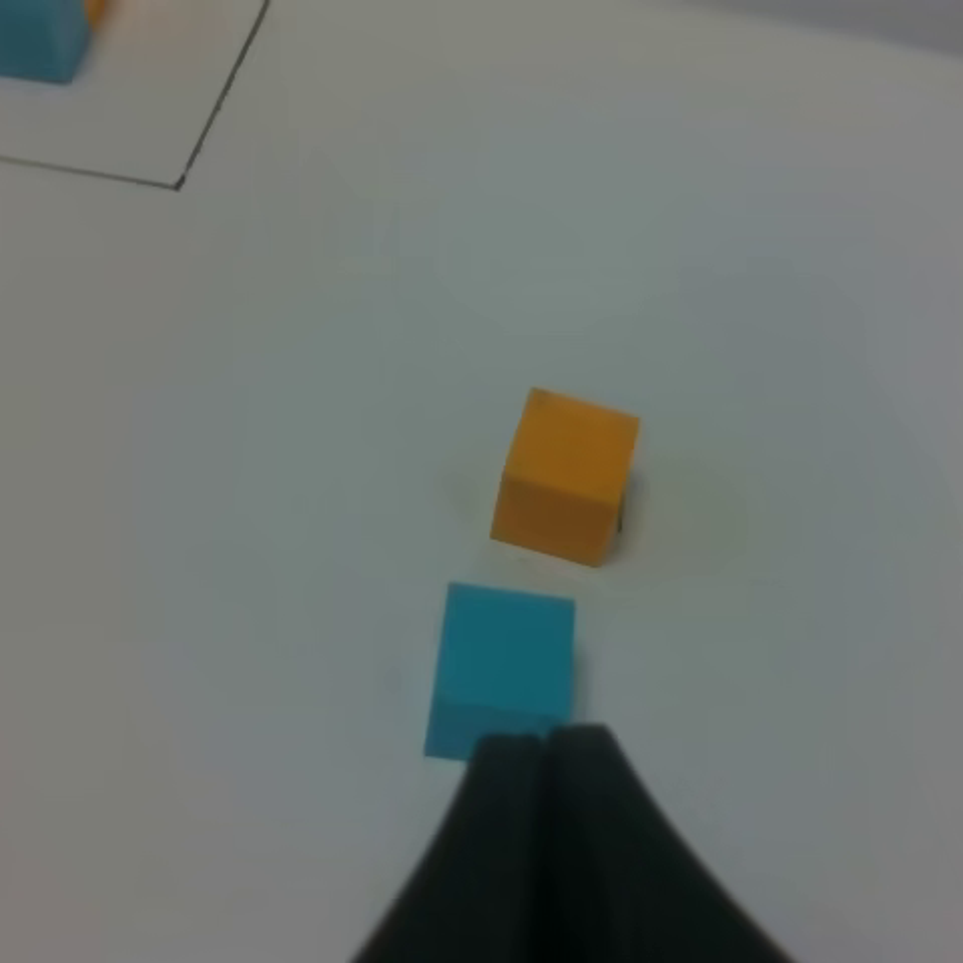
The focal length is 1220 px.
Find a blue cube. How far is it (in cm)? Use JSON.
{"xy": [504, 671], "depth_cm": 35.5}
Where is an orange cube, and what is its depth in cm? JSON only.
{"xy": [566, 470], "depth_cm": 40.2}
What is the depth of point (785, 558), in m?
0.44
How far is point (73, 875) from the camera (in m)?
0.34
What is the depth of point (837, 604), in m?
0.43
